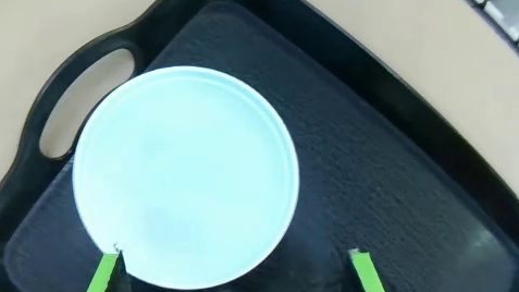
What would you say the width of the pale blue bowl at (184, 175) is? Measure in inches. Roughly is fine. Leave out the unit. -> 4
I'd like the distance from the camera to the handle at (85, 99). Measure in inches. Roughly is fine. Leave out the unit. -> 10
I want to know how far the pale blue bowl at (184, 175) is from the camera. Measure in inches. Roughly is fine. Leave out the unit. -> 8
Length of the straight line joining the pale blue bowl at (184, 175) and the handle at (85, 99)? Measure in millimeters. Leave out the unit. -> 103
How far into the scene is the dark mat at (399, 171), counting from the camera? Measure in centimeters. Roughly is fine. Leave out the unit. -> 27
